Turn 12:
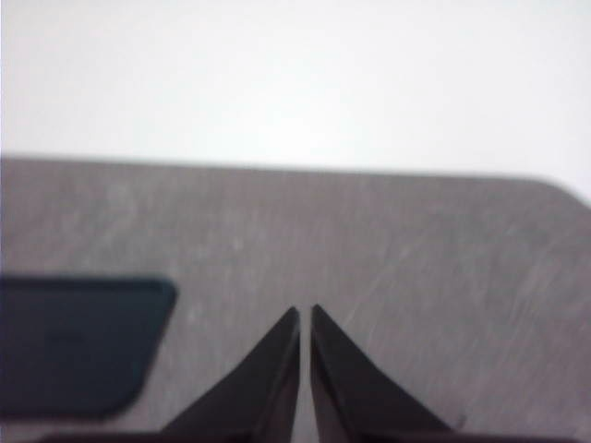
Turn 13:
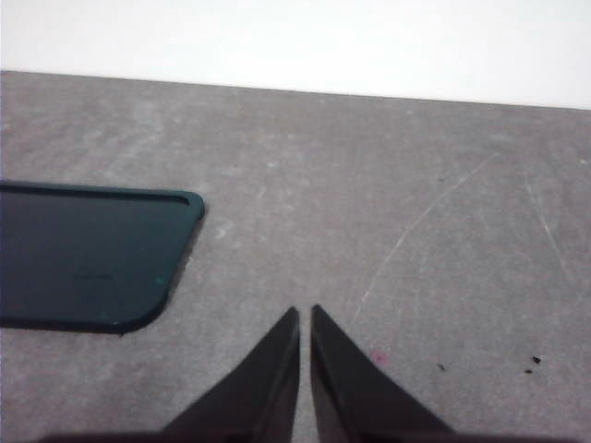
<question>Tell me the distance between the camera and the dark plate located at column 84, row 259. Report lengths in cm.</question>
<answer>30.6</answer>
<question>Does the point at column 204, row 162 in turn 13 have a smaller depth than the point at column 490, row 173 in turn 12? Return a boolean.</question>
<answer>True</answer>
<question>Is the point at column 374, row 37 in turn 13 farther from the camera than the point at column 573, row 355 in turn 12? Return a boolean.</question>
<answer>True</answer>
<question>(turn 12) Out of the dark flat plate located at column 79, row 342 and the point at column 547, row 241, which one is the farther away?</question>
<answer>point at column 547, row 241</answer>
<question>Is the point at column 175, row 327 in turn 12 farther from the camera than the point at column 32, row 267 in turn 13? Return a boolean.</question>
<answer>True</answer>
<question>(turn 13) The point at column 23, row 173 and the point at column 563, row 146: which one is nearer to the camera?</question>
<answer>point at column 23, row 173</answer>
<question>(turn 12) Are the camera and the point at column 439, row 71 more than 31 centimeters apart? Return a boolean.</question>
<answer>True</answer>
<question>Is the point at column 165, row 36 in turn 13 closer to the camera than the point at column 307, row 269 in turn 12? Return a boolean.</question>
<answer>False</answer>
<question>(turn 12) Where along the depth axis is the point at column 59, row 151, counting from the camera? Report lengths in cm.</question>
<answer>72.9</answer>
